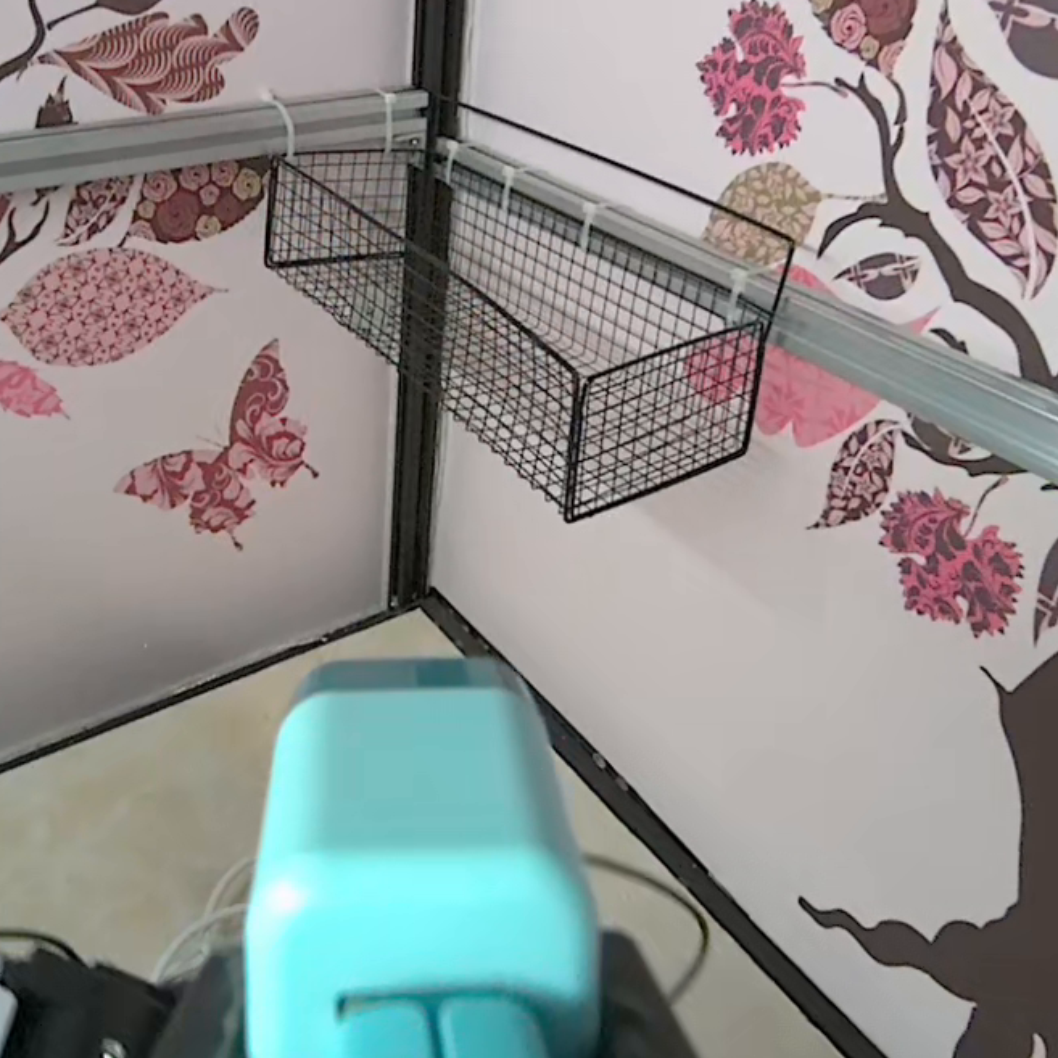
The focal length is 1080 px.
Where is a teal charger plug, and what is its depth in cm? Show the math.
Pixel: (417, 946)
Edge pixels: (247, 1026), (596, 1026)
Apparent span = 596 - 247 = 349 px
Actual span ~ 2.5 cm
Depth = focal length * actual span / apparent span = 1080 * 2.5 / 349 = 7.7 cm
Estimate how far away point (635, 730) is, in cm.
87.7
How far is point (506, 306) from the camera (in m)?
0.856
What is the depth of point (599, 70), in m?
0.760
